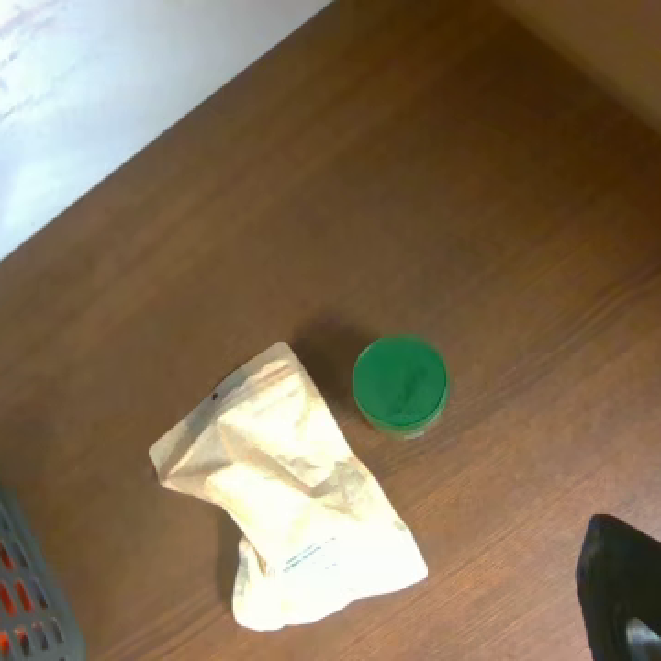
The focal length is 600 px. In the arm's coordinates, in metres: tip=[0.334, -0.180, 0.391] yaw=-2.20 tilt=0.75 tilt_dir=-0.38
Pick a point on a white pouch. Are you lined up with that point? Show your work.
White pouch: at (254, 452)
Spot straight below the gripper: (388, 519)
Error right in the picture ≈ -0.101 m
Error up in the picture ≈ 0.049 m
Picture right, in the arm's axes = (cos(yaw), sin(yaw)) = (cos(-2.20), sin(-2.20)) = (-0.589, -0.808)
Picture up, in the arm's axes = (-sin(yaw), cos(yaw)) = (0.808, -0.589)
Move = error right × picture right + error up × picture up = -0.101 × (-0.589, -0.808) + 0.049 × (0.808, -0.589) = (0.099, 0.053) m
Target = tip + move = (0.334, -0.180) + (0.099, 0.053) = (0.433, -0.127) m
Distance to move = √(0.099² + 0.053²) = 0.112 m
Lined up (within 0.02 m)? 0.112 ≥ 0.02, so no
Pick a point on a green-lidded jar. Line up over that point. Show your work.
Green-lidded jar: at (401, 375)
Spot straight below the gripper: (388, 519)
Error right in the picture ≈ 0.017 m
Error up in the picture ≈ 0.096 m
Picture right, in the arm's axes = (cos(yaw), sin(yaw)) = (cos(-2.20), sin(-2.20)) = (-0.589, -0.808)
Picture up, in the arm's axes = (-sin(yaw), cos(yaw)) = (0.808, -0.589)
Move = error right × picture right + error up × picture up = 0.017 × (-0.589, -0.808) + 0.096 × (0.808, -0.589) = (0.068, -0.070) m
Target = tip + move = (0.334, -0.180) + (0.068, -0.070) = (0.402, -0.250) m
Distance to move = √(0.068² + (-0.070)²) = 0.098 m
Lined up to begin with (within 0.02 m)? 0.098 ≥ 0.02, so no
